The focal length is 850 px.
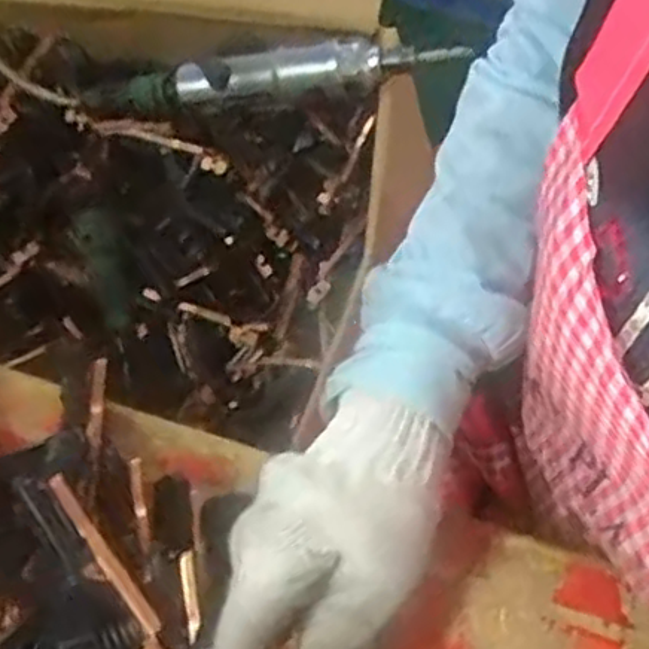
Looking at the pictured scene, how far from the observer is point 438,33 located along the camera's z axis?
130.3cm

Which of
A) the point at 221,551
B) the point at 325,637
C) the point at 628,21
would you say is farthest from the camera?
the point at 221,551

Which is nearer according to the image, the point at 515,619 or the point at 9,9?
the point at 515,619

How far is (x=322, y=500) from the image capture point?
1.022 feet

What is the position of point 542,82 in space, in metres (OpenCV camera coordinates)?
(0.092, -0.100, 0.363)

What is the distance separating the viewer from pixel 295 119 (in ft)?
2.302

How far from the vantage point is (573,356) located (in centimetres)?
28.6

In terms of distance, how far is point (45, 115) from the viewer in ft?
2.379

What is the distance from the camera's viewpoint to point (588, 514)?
0.330m

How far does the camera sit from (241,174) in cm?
69.8

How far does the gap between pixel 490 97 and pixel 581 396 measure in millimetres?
148

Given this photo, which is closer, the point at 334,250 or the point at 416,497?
the point at 416,497

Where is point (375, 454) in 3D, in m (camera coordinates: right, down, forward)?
(0.020, 0.050, 0.322)

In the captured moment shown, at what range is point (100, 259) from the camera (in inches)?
27.29

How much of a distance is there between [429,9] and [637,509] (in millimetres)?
1121

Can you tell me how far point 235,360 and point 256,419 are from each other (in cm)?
5.1

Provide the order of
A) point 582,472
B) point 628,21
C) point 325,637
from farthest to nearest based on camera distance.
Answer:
point 582,472 > point 325,637 > point 628,21

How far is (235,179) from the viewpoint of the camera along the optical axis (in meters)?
0.698

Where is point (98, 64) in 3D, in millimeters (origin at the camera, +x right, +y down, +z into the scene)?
(-188, -216, 767)

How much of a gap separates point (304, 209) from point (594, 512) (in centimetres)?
41.5

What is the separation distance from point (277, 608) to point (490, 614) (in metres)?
0.109

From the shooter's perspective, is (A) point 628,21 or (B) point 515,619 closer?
(A) point 628,21

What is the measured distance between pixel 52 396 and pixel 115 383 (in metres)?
0.233
